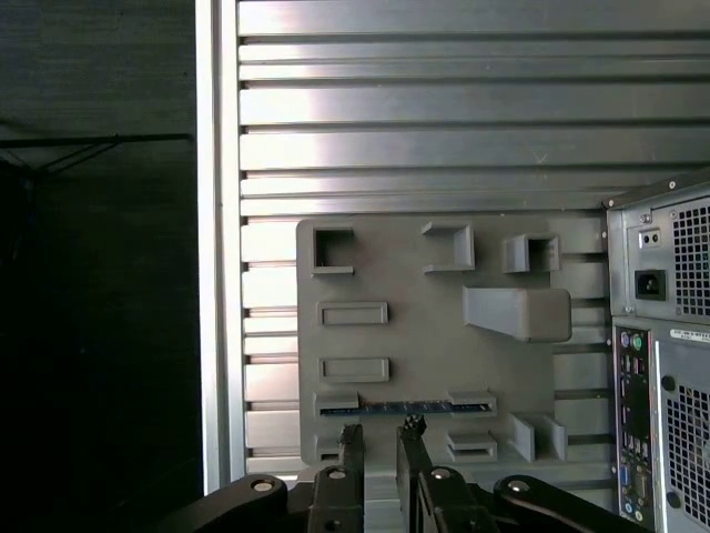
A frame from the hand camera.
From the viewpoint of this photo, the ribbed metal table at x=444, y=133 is 15.2 in away.
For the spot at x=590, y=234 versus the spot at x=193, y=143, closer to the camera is the spot at x=590, y=234.
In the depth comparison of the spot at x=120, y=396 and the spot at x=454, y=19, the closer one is the spot at x=454, y=19.
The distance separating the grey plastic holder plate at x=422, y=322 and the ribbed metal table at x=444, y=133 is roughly 6.5 in.
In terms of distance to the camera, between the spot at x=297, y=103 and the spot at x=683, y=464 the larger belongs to the spot at x=297, y=103.
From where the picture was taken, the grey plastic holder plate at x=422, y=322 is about 14.7 in away.
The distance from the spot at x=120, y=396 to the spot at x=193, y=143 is 28.6 in.
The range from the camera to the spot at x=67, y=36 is 48.8 in.
